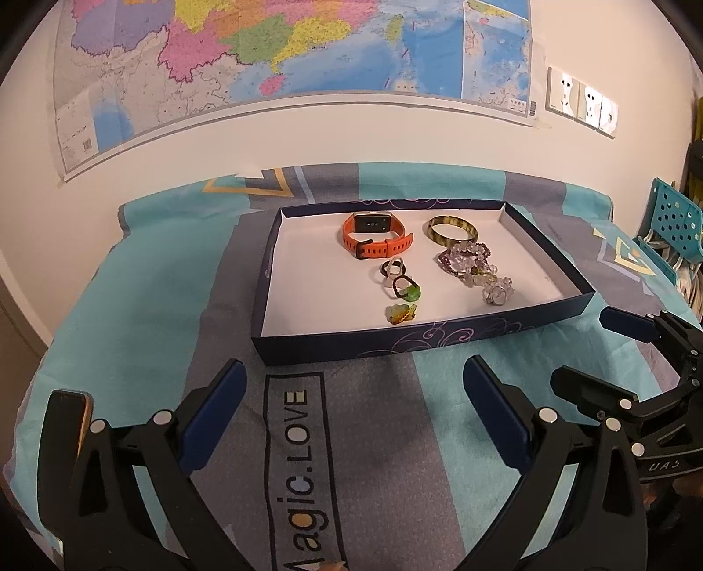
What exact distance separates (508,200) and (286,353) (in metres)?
0.44

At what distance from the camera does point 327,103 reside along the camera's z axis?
31.8 centimetres

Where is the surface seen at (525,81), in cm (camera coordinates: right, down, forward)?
(28.6, -33.6, 28.5)

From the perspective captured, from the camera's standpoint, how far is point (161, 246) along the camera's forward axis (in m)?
0.30

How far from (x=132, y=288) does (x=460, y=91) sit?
0.52 m

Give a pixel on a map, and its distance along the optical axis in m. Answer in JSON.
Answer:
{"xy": [286, 57], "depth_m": 0.264}

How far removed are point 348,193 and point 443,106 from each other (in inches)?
8.05

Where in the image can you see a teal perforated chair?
[668,220]

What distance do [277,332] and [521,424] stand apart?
0.564 feet

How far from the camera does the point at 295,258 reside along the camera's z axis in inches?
10.44

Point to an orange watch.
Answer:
[378,240]

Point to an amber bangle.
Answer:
[451,229]

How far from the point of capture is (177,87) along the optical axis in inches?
10.11

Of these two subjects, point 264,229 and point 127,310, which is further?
point 264,229

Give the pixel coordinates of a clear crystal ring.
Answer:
[497, 292]

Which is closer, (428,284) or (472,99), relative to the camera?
(428,284)

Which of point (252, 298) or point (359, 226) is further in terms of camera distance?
point (359, 226)

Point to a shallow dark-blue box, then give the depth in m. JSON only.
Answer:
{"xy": [483, 325], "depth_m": 0.175}

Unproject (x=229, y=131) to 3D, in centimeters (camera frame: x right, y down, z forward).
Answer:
(-18.4, -22.4, 32.4)

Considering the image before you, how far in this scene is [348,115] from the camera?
33.2 cm

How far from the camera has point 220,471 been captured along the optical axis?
0.378ft

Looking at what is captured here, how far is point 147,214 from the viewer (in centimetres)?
35.2

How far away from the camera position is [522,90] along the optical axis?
0.973 feet
